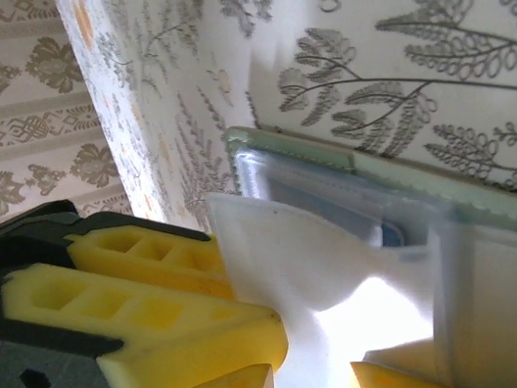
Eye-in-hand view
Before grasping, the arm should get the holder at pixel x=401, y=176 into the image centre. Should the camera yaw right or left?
right

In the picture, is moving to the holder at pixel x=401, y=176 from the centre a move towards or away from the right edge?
towards

